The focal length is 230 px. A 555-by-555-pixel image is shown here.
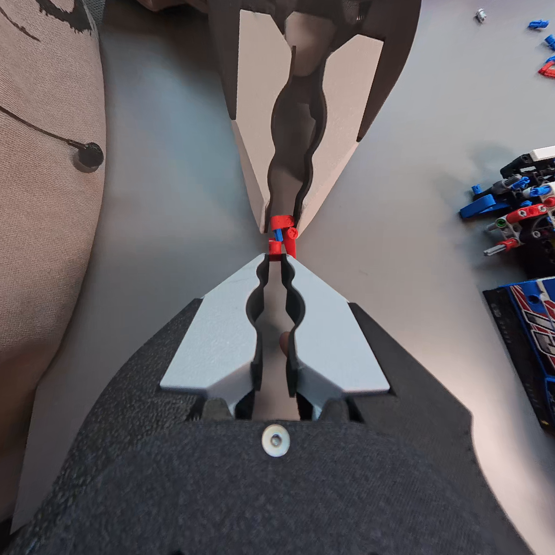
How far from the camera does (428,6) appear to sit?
8.92 inches

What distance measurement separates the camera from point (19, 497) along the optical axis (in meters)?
0.13

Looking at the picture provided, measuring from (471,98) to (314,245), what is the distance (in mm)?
204

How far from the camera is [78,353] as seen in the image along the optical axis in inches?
5.70

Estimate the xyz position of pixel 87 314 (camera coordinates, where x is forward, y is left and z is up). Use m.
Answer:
(0.150, 0.122, -0.024)

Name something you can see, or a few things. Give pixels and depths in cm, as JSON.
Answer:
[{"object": "small red connector", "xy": [274, 248], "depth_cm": 14.1}]

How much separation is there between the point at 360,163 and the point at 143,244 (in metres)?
0.18

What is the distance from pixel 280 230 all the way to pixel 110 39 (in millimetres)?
222

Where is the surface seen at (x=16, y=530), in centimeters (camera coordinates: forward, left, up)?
(12.4, 13.9, -13.5)

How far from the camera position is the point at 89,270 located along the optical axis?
15.5cm

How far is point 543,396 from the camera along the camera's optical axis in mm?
154

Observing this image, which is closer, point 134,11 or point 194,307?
point 194,307

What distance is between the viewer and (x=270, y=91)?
4.46 inches

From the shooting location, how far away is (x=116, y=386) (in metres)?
0.06

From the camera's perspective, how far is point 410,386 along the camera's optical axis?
2.53 inches

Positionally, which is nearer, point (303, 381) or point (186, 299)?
point (303, 381)

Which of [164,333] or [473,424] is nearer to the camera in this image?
[164,333]

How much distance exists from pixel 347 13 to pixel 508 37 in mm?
259
